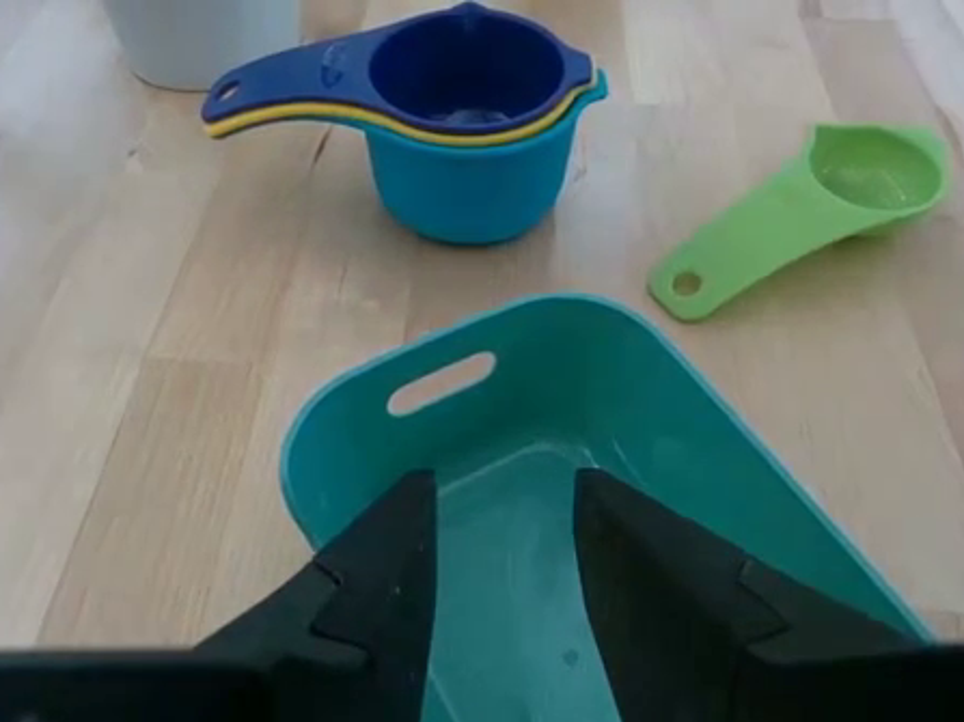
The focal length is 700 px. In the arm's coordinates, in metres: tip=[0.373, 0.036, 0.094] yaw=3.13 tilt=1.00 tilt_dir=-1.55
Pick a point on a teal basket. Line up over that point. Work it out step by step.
Teal basket: pixel (589, 399)
Spot straight below the gripper: (506, 671)
Gap right in the picture: about 0.027 m
Gap up in the picture: about 0.073 m
Picture right, in the arm's axes = (cos(yaw), sin(yaw)) = (cos(3.13), sin(3.13)) = (-1.000, 0.012)
Picture up, in the arm's axes = (-sin(yaw), cos(yaw)) = (-0.012, -1.000)
Move = gap right * picture right + gap up * picture up = 0.027 * (-1.000, 0.012) + 0.073 * (-0.012, -1.000) = (-0.028, -0.073) m
Target = tip + move = (0.373, 0.036) + (-0.028, -0.073) = (0.345, -0.037) m
Length of the move = sqrt((-0.028)^2 + (-0.073)^2) = 0.078 m
Already lined up (within 0.02 m)? 0.078 >= 0.02, so no
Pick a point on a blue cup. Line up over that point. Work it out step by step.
Blue cup: pixel (469, 195)
Spot straight below the gripper: (506, 671)
Gap right in the picture: about -0.009 m
Gap up in the picture: about 0.152 m
Picture right, in the arm's axes = (cos(yaw), sin(yaw)) = (cos(3.13), sin(3.13)) = (-1.000, 0.012)
Picture up, in the arm's axes = (-sin(yaw), cos(yaw)) = (-0.012, -1.000)
Move = gap right * picture right + gap up * picture up = -0.009 * (-1.000, 0.012) + 0.152 * (-0.012, -1.000) = (0.007, -0.152) m
Target = tip + move = (0.373, 0.036) + (0.007, -0.152) = (0.380, -0.116) m
Length of the move = sqrt(0.007^2 + (-0.152)^2) = 0.152 m
Already lined up (within 0.02 m)? 0.152 >= 0.02, so no
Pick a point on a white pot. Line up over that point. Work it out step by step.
White pot: pixel (186, 39)
Spot straight below the gripper: (506, 671)
Gap right in the picture: about -0.140 m
Gap up in the picture: about 0.273 m
Picture right, in the arm's axes = (cos(yaw), sin(yaw)) = (cos(3.13), sin(3.13)) = (-1.000, 0.012)
Picture up, in the arm's axes = (-sin(yaw), cos(yaw)) = (-0.012, -1.000)
Move = gap right * picture right + gap up * picture up = -0.140 * (-1.000, 0.012) + 0.273 * (-0.012, -1.000) = (0.137, -0.275) m
Target = tip + move = (0.373, 0.036) + (0.137, -0.275) = (0.510, -0.239) m
Length of the move = sqrt(0.137^2 + (-0.275)^2) = 0.307 m
Already lined up (within 0.02 m)? 0.307 >= 0.02, so no
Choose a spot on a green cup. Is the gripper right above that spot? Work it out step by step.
Green cup: pixel (863, 182)
Spot straight below the gripper: (506, 671)
Gap right in the picture: about 0.150 m
Gap up in the picture: about 0.184 m
Picture right, in the arm's axes = (cos(yaw), sin(yaw)) = (cos(3.13), sin(3.13)) = (-1.000, 0.012)
Picture up, in the arm's axes = (-sin(yaw), cos(yaw)) = (-0.012, -1.000)
Move = gap right * picture right + gap up * picture up = 0.150 * (-1.000, 0.012) + 0.184 * (-0.012, -1.000) = (-0.152, -0.182) m
Target = tip + move = (0.373, 0.036) + (-0.152, -0.182) = (0.221, -0.146) m
Length of the move = sqrt((-0.152)^2 + (-0.182)^2) = 0.237 m
Lined up (within 0.02 m)? 0.237 >= 0.02, so no
